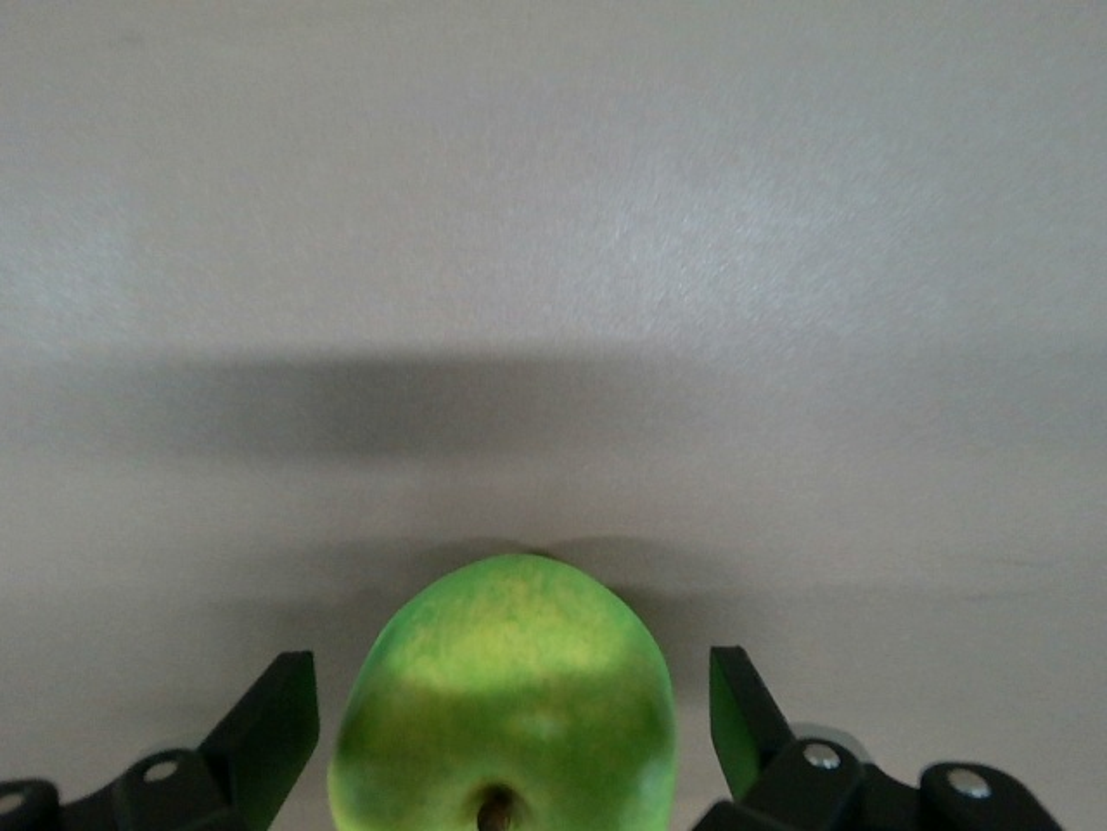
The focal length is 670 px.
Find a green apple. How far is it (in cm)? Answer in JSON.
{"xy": [512, 693], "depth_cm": 13.3}
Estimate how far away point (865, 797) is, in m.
0.10
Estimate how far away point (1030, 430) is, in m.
0.18
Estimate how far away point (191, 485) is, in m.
0.19
